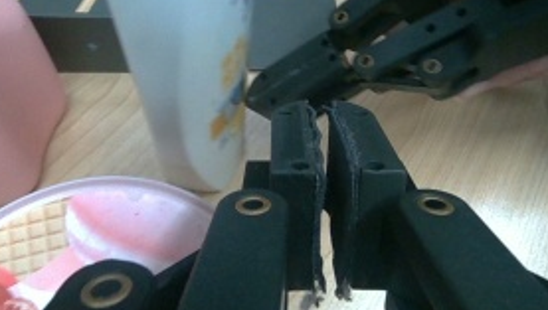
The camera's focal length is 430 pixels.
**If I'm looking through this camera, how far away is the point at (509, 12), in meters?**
0.123 m.

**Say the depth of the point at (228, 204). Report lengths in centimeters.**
7.4 cm.

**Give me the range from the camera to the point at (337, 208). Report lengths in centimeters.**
8.8 cm.

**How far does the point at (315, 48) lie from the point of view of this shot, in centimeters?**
15.9 cm.

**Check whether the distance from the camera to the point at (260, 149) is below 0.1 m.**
Nope.

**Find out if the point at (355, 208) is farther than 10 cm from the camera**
Nope.

